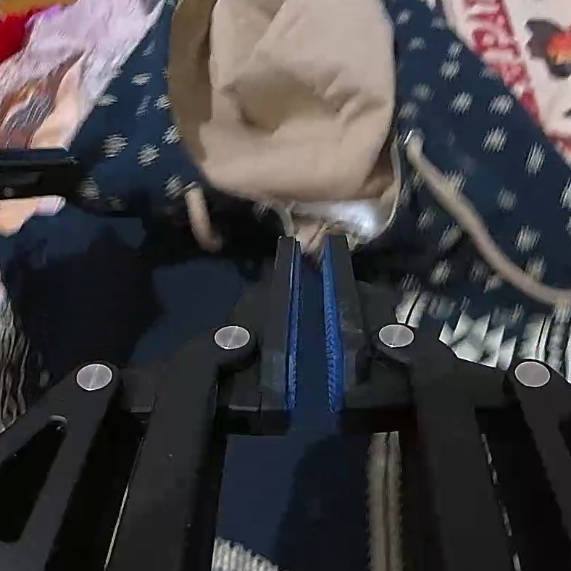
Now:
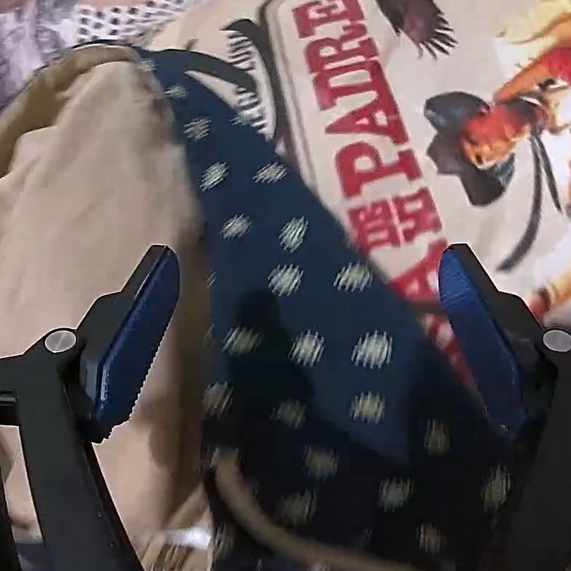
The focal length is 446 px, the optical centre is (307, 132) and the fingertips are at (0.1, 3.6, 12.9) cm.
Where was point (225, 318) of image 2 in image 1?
[411, 79]
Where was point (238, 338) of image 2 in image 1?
[420, 89]
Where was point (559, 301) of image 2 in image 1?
out of view
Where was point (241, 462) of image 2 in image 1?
[423, 147]
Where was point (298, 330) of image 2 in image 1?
[456, 93]
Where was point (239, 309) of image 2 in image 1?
[419, 77]
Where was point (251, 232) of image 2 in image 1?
[427, 49]
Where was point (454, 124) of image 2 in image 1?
[544, 35]
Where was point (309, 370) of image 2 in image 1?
[461, 116]
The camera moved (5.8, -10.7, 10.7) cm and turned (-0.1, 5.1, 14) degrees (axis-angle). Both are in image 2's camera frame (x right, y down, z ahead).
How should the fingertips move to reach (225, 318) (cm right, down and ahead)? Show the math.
Match in image 1: (411, 79)
Lens distortion: significant, but it mostly cancels in the depth
Corrected for the turn = (411, 79) rotated by (0.1, -5.1, -14) degrees = (355, 61)
Parallax in y = 61 − 318 = -257 px
Pixels from centre = 61 − 132 = -71 px
Depth = (focal length × move down − pixels from centre × move ahead) / parallax = (446 × (-10.7) − (-71) × 10.7) / (-257) = (-4772.2 − (-759.7)) / (-257) = -4012.5 / (-257) = 15.6 cm
Right of the camera ≈ -3.1 cm
Down from the camera ≈ 7.0 cm
Offset = (right, down, depth) − fingertips = (-3.1, 7.0, 15.6) − (0.1, 3.6, 12.9) = (-3.2, 3.4, 2.7) cm
Would the fingertips close on that exact spot? no
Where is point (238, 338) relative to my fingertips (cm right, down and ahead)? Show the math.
Match in image 1: (420, 89)
Lens distortion: significant, but it mostly cancels in the depth
Corrected for the turn = (420, 89) rotated by (0.1, -5.1, -14) degrees = (365, 68)
Parallax in y = 68 − 338 = -270 px
Pixels from centre = 68 − 132 = -64 px
Depth = (focal length × move down − pixels from centre × move ahead) / parallax = (446 × (-10.7) − (-64) × 10.7) / (-270) = (-4772.2 − (-684.8)) / (-270) = -4087.4 / (-270) = 15.1 cm
Right of the camera ≈ -2.5 cm
Down from the camera ≈ 7.6 cm
Offset = (right, down, depth) − fingertips = (-2.5, 7.6, 15.1) − (0.1, 3.6, 12.9) = (-2.6, 4.0, 2.2) cm
Would the fingertips close on that exact spot? no
